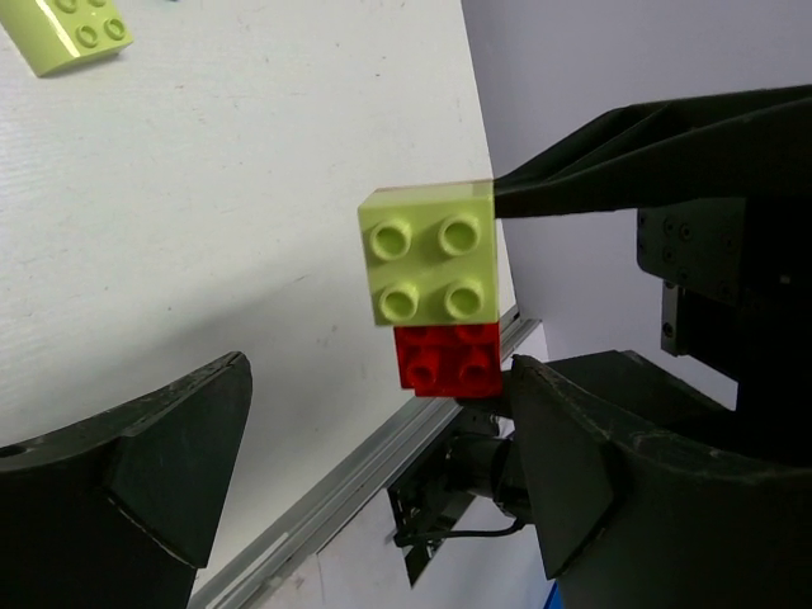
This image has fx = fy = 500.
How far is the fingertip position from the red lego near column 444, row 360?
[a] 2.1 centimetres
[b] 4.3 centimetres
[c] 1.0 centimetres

a

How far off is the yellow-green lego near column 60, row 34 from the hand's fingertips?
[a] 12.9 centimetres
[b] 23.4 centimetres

b

